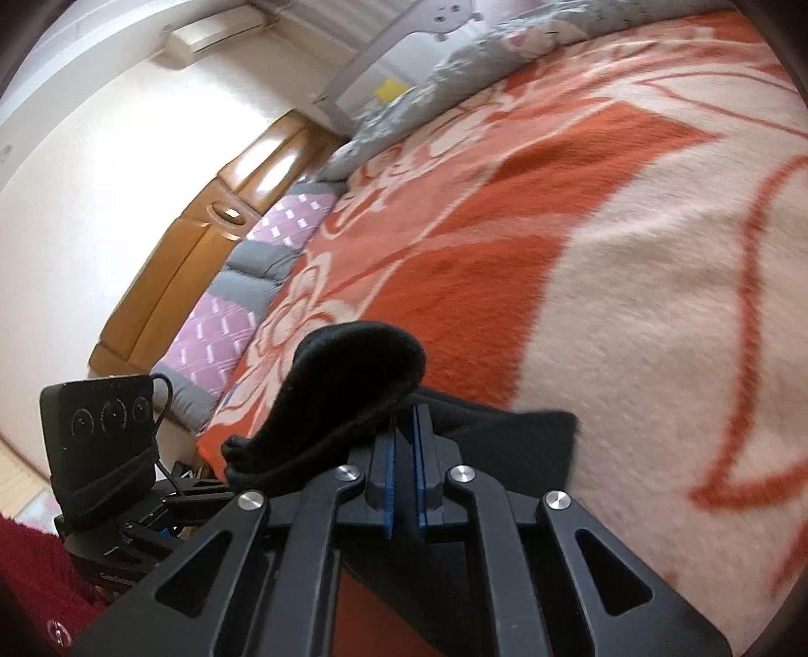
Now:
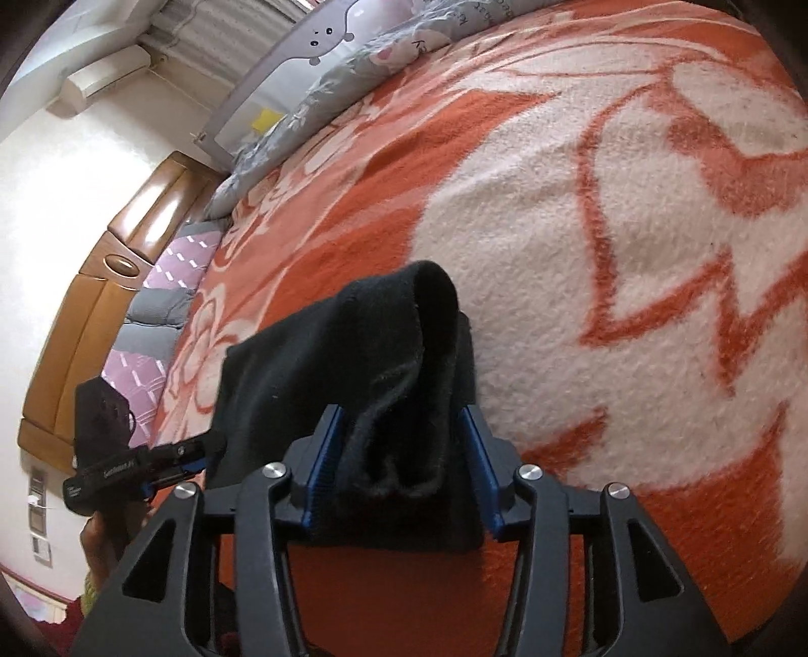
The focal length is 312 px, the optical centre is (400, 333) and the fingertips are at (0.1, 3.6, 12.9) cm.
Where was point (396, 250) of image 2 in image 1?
[527, 290]
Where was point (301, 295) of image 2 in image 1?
[411, 302]
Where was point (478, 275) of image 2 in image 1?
[614, 366]
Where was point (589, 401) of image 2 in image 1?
[665, 563]
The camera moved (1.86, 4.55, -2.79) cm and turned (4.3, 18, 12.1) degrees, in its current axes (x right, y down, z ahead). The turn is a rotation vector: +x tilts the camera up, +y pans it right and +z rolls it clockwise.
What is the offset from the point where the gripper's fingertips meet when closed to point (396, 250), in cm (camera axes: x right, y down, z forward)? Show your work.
Match in image 1: (527, 290)
Lens distortion: small
With the camera's turn undone = (527, 290) rotated by (-4.3, -18, -12.1) degrees = (414, 302)
Shift in y = 302 − 250 = 52 px
Pixels from centre = 302 − 333 = -31 px
Depth = (focal length × move down − pixels from centre × move ahead) ÷ shift = (312 × 4.55 − (-31) × (-2.79)) ÷ 52 = (1419.6 − 86.49) ÷ 52 = 1333.11 ÷ 52 = 25.6 cm
Right of the camera ≈ -0.3 cm
Down from the camera ≈ -7.0 cm
From the fingertips = (right, down, depth) − fingertips = (-0.3, -7.0, 25.6) − (0.1, 3.6, 12.9) = (-0.4, -10.6, 12.7) cm
Between the fingers? no
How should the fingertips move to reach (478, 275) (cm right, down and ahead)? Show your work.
Match in image 1: (614, 366)
Lens distortion: large, but it mostly cancels out here
With the camera's turn undone = (614, 366) rotated by (-4.3, -18, -12.1) degrees = (497, 353)
Shift in y = 353 − 275 = 78 px
Pixels from centre = 353 − 333 = 20 px
Depth = (focal length × move down − pixels from centre × move ahead) ÷ shift = (312 × 4.55 − 20 × (-2.79)) ÷ 78 = (1419.6 − (-55.8)) ÷ 78 = 1475.4 ÷ 78 = 18.9 cm
Right of the camera ≈ 4.9 cm
Down from the camera ≈ -3.6 cm
From the fingertips = (right, down, depth) − fingertips = (4.9, -3.6, 18.9) − (0.1, 3.6, 12.9) = (4.8, -7.2, 6.0) cm
Between the fingers? no
